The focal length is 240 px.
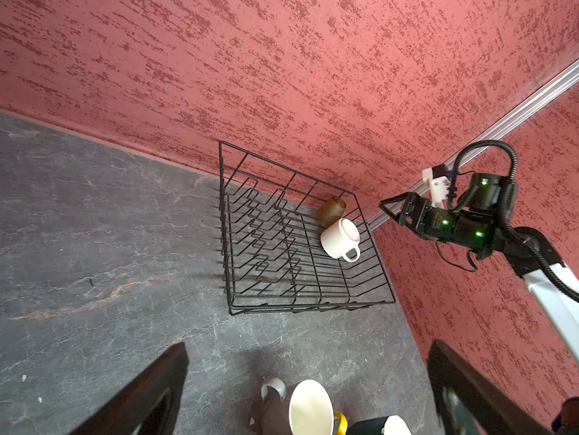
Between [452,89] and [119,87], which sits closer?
[119,87]

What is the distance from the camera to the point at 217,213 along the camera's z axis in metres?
0.574

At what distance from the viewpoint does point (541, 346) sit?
0.577 metres

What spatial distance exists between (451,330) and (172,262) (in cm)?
82.4

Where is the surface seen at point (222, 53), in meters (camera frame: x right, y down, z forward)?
(-0.114, -0.265, 0.432)

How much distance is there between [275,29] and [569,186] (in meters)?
0.804

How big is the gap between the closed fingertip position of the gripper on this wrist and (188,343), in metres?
0.378

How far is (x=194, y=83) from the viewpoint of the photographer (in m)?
0.464

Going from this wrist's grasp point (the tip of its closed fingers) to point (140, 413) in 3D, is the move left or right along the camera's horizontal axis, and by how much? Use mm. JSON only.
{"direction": "left", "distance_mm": 48}

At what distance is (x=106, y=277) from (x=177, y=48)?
35.7 centimetres

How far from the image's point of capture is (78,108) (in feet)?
1.549

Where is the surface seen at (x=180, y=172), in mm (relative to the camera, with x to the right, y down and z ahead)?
(-245, -96, 573)

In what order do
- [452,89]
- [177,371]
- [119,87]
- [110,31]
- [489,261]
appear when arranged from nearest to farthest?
[177,371], [110,31], [119,87], [452,89], [489,261]

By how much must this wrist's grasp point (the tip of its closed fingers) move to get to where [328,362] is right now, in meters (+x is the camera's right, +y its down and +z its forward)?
(0.082, 0.249, 0.443)

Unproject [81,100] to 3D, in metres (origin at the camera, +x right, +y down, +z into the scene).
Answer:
(-0.367, -0.194, 0.462)

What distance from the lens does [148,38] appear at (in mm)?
401

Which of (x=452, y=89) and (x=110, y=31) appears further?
(x=452, y=89)

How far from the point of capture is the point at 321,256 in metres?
0.711

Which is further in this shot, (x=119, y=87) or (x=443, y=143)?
(x=443, y=143)

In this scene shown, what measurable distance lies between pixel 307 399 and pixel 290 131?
1.649 ft

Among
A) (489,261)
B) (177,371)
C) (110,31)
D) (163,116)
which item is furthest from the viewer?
(489,261)

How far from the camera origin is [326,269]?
2.276 feet

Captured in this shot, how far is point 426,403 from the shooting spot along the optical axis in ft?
2.122

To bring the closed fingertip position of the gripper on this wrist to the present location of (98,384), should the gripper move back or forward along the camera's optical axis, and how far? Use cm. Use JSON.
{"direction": "forward", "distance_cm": 23.3}

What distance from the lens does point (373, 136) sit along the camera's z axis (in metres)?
0.648

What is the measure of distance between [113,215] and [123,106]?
0.195m

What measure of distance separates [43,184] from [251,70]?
0.378 m
